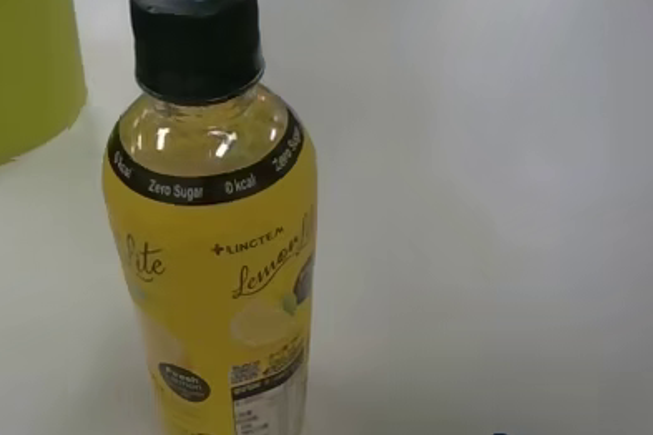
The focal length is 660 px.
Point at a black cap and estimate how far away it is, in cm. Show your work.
Location: (188, 30)
Opposite edges: (135, 37), (257, 26)
Size in pixels = √((257 - 135)² + (37 - 26)²) = 122 px
True size ≈ 2.9 cm
Distance = focal length × true size / size in pixels = 660 × 2.9 / 122 = 15.7 cm
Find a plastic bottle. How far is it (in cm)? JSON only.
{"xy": [211, 201], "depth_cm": 16.6}
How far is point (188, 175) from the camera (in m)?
0.165
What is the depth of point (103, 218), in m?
0.397
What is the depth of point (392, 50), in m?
0.515
